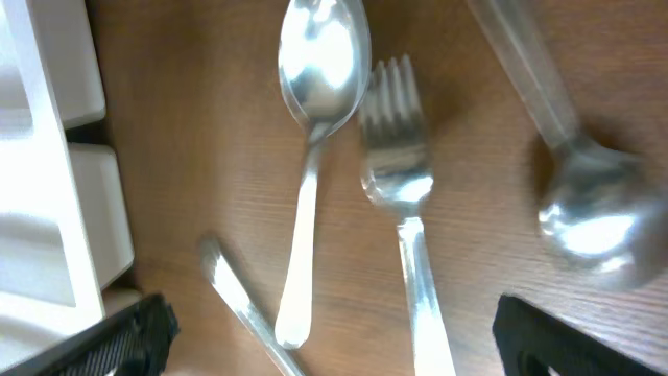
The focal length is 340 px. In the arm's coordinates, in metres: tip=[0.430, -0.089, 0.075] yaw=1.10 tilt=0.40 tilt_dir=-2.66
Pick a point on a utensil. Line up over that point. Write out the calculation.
Utensil: at (398, 177)
Where the gripper would land: (385, 224)
Error right in the picture: about 0.005 m
Error up in the picture: about 0.024 m
Picture right, in the arm's axes = (cos(yaw), sin(yaw)) = (cos(1.10), sin(1.10)) = (0.454, 0.891)
Picture up, in the arm's axes = (-sin(yaw), cos(yaw)) = (-0.891, 0.454)
Move = error right * picture right + error up * picture up = 0.005 * (0.454, 0.891) + 0.024 * (-0.891, 0.454) = (-0.019, 0.015) m
Target = tip + move = (0.430, -0.089) + (-0.019, 0.015) = (0.411, -0.074) m
Length of the move = sqrt((-0.019)^2 + 0.015^2) = 0.024 m
Lined up to begin with (within 0.02 m)? 0.024 >= 0.02, so no
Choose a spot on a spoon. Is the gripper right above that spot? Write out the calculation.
Spoon: at (601, 212)
Where the gripper would land: (385, 224)
Error right in the picture: about 0.090 m
Error up in the picture: about 0.015 m
Picture right, in the arm's axes = (cos(yaw), sin(yaw)) = (cos(1.10), sin(1.10)) = (0.454, 0.891)
Picture up, in the arm's axes = (-sin(yaw), cos(yaw)) = (-0.891, 0.454)
Move = error right * picture right + error up * picture up = 0.090 * (0.454, 0.891) + 0.015 * (-0.891, 0.454) = (0.027, 0.087) m
Target = tip + move = (0.430, -0.089) + (0.027, 0.087) = (0.457, -0.002) m
Length of the move = sqrt(0.027^2 + 0.087^2) = 0.091 m
Lined up (within 0.02 m)? 0.091 >= 0.02, so no
